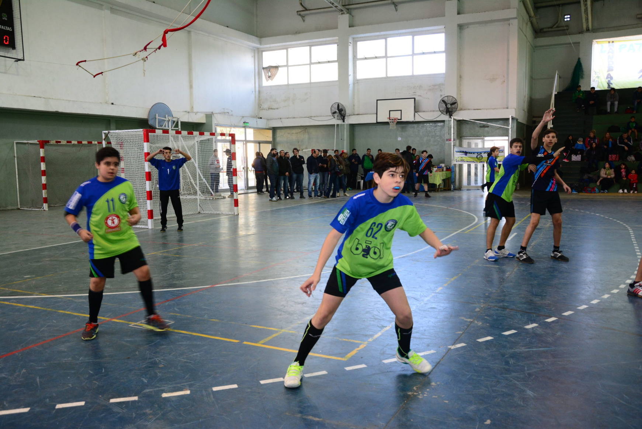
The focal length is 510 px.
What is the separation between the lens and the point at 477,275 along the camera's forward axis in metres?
6.89

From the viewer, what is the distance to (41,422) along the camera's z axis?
3164 mm

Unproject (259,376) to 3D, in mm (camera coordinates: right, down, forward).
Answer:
(-459, 1197, 3789)

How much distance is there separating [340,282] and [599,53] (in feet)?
98.6

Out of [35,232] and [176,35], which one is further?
[176,35]

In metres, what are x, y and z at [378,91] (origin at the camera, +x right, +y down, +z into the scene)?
(3.05, -6.45, 26.94)

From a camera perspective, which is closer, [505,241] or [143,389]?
[143,389]

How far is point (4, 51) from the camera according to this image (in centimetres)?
1641

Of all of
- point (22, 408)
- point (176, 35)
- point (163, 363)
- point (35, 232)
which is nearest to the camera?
point (22, 408)

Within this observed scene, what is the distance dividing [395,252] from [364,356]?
4651 millimetres

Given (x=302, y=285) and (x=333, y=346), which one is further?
(x=333, y=346)

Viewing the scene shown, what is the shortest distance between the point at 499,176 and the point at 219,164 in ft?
39.9

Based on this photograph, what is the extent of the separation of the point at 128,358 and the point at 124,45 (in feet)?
64.2

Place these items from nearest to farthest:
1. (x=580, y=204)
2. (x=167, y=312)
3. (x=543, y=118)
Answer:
(x=167, y=312)
(x=543, y=118)
(x=580, y=204)

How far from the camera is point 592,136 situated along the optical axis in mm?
23078

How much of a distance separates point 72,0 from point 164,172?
37.4 feet

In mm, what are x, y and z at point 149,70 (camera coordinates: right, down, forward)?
(-7361, -6195, 22016)

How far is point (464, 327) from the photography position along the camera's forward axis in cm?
479

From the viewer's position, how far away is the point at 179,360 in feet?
13.5

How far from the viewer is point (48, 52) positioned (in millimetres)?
17938

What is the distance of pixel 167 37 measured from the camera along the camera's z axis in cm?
2258

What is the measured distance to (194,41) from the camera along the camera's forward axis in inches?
953

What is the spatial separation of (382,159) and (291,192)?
57.8ft
